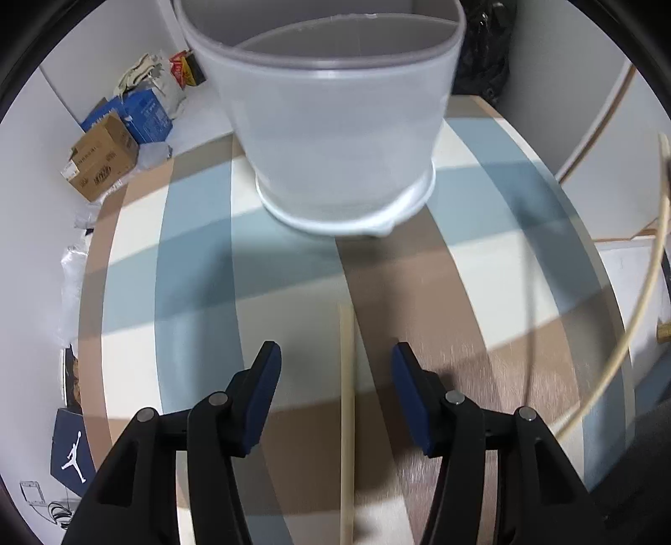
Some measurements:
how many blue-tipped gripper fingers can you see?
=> There are two, one on each side.
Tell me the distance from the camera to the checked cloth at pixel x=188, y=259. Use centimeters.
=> Around 15.6 cm
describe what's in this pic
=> A black gripper with blue-tipped fingers is over a table with a blue, brown and white checked covering, with a thin wooden stick between the fingers, a translucent plastic container behind it, and boxes and bags on the floor.
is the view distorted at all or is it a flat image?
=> Yes, it has strong wide-angle distortion, with straight edges bowing outward and dark curved corners.
